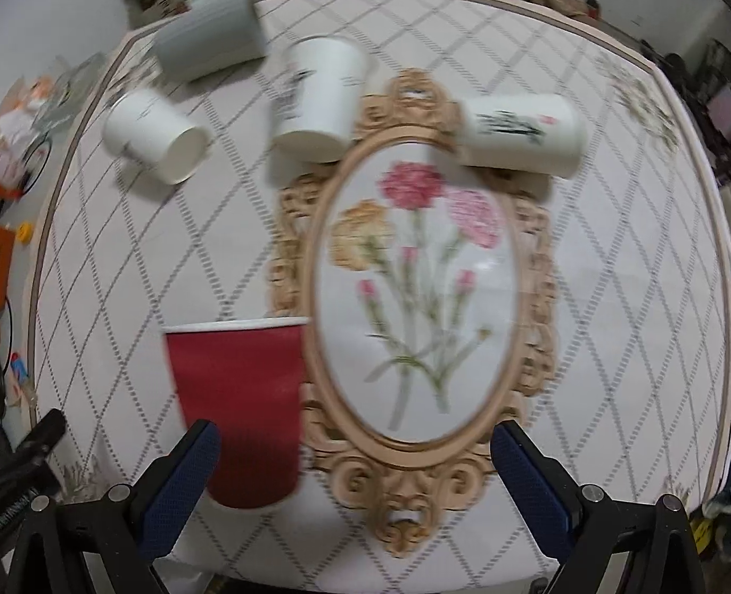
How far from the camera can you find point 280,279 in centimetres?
23.1

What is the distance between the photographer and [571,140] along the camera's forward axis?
0.181 metres

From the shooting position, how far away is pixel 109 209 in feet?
0.813

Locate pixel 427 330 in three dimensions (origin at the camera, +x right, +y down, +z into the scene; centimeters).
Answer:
(4.2, 2.3, 22.2)

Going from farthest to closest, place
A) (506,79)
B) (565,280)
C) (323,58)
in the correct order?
1. (506,79)
2. (565,280)
3. (323,58)

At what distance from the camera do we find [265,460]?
15.5 centimetres

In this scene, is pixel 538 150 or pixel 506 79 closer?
pixel 538 150

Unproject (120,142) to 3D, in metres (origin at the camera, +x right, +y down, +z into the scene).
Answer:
(-0.204, -0.138, 0.198)

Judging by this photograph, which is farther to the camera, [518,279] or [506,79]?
[506,79]

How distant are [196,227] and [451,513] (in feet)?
0.987

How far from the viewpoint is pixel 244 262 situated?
0.234 metres

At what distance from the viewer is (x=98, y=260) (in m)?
0.239

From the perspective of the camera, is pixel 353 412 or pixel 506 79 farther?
pixel 506 79

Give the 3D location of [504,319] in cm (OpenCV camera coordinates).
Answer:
(10.1, 1.4, 22.3)

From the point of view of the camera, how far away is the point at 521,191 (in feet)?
0.787

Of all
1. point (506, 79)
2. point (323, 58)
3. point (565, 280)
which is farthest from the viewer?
point (506, 79)

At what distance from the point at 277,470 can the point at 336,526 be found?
3.46 inches

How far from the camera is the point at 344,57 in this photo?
0.193 m

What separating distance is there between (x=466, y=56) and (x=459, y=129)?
148mm

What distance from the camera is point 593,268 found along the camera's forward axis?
9.01 inches

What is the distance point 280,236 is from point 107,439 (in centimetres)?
24.5

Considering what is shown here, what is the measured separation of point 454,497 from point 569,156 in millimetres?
263

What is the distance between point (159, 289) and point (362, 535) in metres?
0.253
